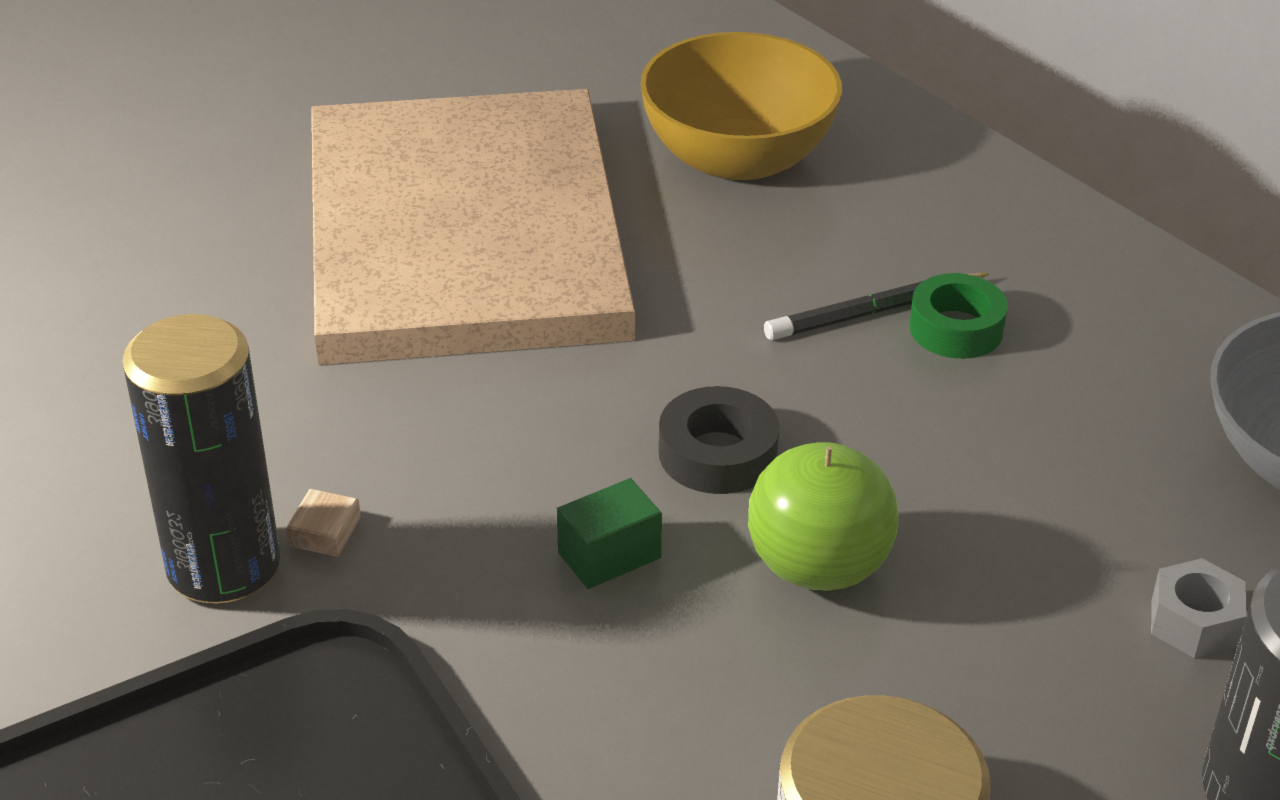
Depth of the surface at (461, 54) minus depth of the block at (323, 522)?
A) 35.1 centimeters
B) 23.8 centimeters
C) 51.8 centimeters
Answer: A
Tell me the distance between the camera and the can at (203, 456).
A) 140.0 centimeters
B) 226.2 centimeters
C) 86.7 centimeters
D) 53.7 centimeters
Answer: C
in the picture how much farther away the pencil at (842, 311) is than the surface at (923, 710)
A) 24.8 centimeters
B) 17.1 centimeters
C) 11.9 centimeters
Answer: A
Please give distance of the block at (323, 522) from the surface at (693, 330).
A) 24.3 centimeters
B) 11.2 centimeters
Answer: A
Distance of the surface at (637, 133) from camera < 200 centimeters?
A) Yes
B) No
Answer: A
Tell me which of the surface at (1099, 517) and the surface at (392, 103) is more distant from the lens.
A) the surface at (1099, 517)
B) the surface at (392, 103)
Answer: B
Along the viewing direction, how far away is the surface at (693, 330)?
A) 210.1 centimeters
B) 108.6 centimeters
Answer: B
